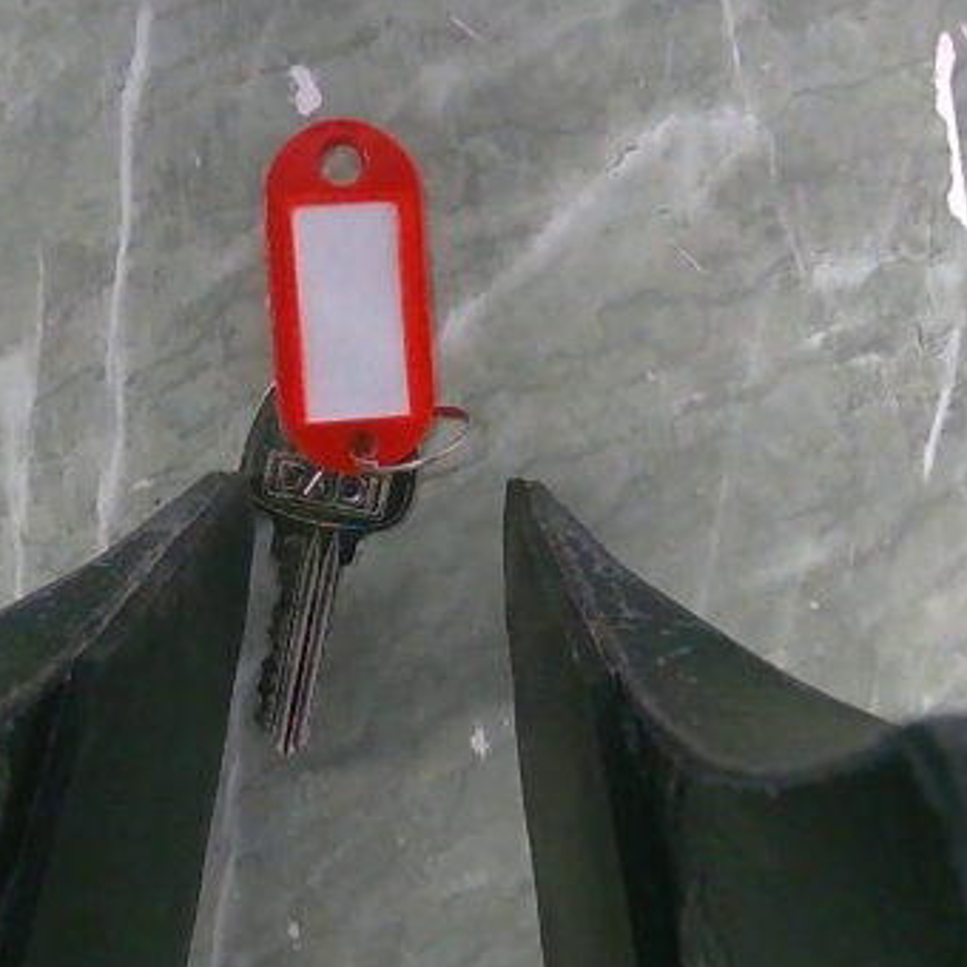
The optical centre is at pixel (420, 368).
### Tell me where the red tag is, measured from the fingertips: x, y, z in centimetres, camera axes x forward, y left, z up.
(0.2, 1.1, 4.3)

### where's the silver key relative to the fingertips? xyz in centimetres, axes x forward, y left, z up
(0.7, 1.5, -0.1)

